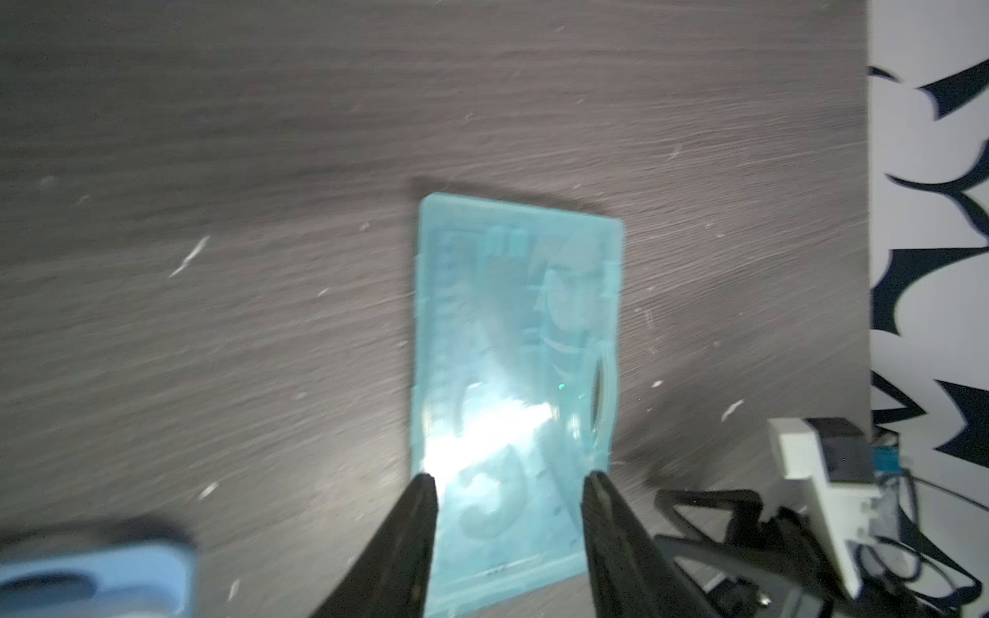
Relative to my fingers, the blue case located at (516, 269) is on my right.
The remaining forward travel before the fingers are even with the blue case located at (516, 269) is 17 cm.
